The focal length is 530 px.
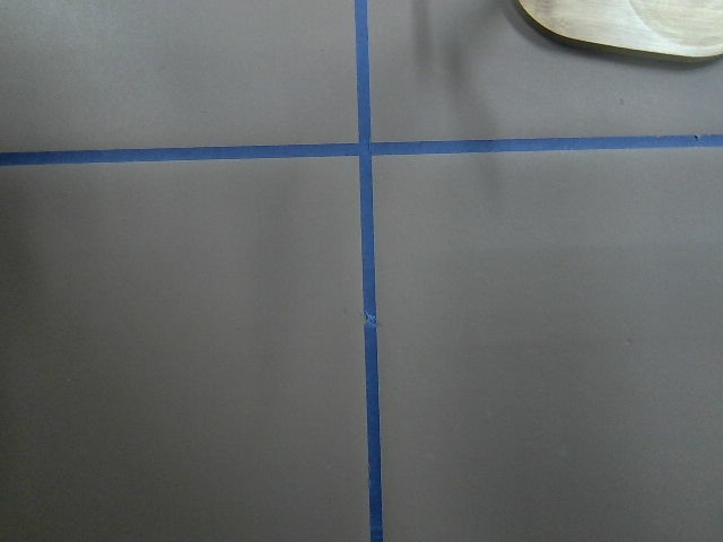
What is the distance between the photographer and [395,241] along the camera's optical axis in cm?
40.9

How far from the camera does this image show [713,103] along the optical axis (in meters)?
0.41

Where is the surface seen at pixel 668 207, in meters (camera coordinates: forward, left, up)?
(0.413, -0.241, 0.053)

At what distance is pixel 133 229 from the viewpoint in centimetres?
40.4

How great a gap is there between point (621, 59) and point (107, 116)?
1.319 ft

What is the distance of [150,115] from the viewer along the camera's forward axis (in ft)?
1.32

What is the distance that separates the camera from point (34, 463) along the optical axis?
0.40 metres

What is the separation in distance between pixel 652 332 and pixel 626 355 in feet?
0.09

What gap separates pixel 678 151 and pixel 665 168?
1.7 centimetres

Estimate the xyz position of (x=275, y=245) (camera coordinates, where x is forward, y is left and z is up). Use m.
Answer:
(0.407, 0.067, 0.022)

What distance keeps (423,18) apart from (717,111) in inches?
9.61

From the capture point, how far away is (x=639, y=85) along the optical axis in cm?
41.2

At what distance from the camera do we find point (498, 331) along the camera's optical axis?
41.1 cm

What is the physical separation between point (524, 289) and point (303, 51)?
25.3cm

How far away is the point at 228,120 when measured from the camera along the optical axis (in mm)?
405

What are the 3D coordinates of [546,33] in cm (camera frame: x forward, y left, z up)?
(40.7, -14.3, 18.7)

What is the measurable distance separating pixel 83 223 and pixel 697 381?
496 millimetres

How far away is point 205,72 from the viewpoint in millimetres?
404
